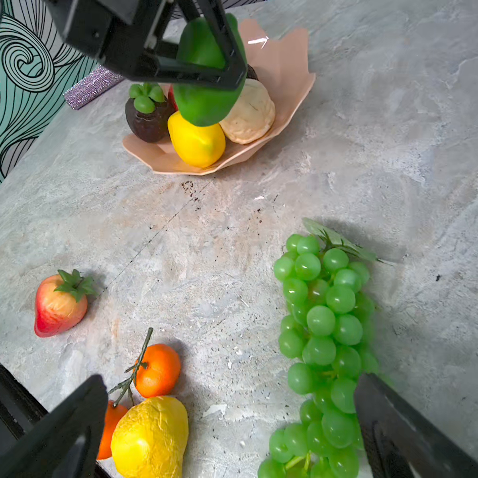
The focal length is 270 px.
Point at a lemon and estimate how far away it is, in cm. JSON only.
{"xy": [148, 443], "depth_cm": 18.4}
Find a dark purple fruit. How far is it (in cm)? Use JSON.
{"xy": [148, 125], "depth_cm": 33.3}
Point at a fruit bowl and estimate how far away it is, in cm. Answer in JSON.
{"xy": [276, 58], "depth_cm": 35.7}
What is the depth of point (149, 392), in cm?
23.0
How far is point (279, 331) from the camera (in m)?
0.24
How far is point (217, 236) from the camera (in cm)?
31.0
